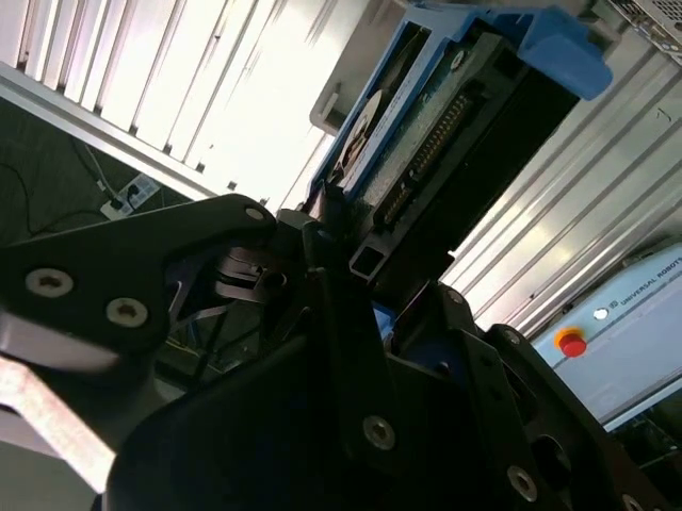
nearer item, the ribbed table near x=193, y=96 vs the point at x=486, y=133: the point at x=486, y=133
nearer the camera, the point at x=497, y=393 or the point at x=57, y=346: the point at x=57, y=346
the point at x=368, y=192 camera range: 5 inches
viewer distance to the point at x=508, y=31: 4 inches
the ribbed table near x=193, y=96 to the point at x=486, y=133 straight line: 16 inches
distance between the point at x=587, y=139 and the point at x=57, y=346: 20 inches
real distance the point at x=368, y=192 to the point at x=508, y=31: 2 inches
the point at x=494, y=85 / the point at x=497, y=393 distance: 3 inches
